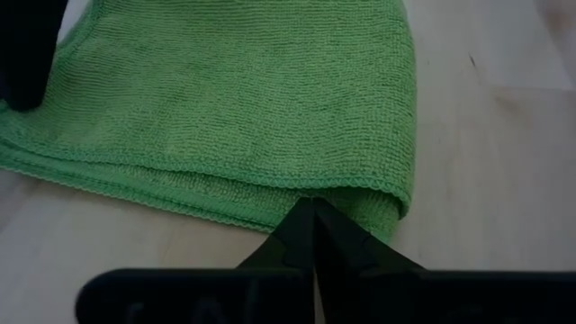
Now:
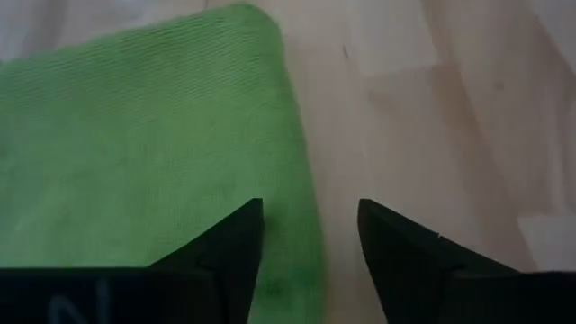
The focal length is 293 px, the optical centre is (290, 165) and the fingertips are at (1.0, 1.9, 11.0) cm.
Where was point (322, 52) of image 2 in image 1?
[449, 58]
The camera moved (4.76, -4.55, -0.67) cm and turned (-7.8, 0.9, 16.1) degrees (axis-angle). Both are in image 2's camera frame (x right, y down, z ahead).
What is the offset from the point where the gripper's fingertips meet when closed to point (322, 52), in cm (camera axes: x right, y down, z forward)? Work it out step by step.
Same point in image 1: (449, 58)
Lens distortion: small
With the camera's turn undone = (449, 58) rotated by (7.8, -0.9, -16.1) degrees = (411, -32)
Parallax in x = 411 − 322 = 89 px
Pixels from centre = 411 − 290 = 121 px
Depth = (focal length × move right − pixels from centre × move ahead) / parallax = (293 × 4.76 − 121 × (-0.67)) / 89 = (1394.68 − (-81.07)) / 89 = 1475.75 / 89 = 16.6 cm
Right of the camera = (x − centre x) × depth / focal length = (322 − 290) × 16.6 / 293 = 1.8 cm
Down from the camera = (y − centre y) × depth / focal length = (52 − 165) × 16.6 / 293 = -6.4 cm
From the fingertips = (right, down, depth) − fingertips = (1.8, -6.4, 16.6) − (1.0, 1.9, 11.0) = (0.8, -8.3, 5.6) cm
Between the fingers? no
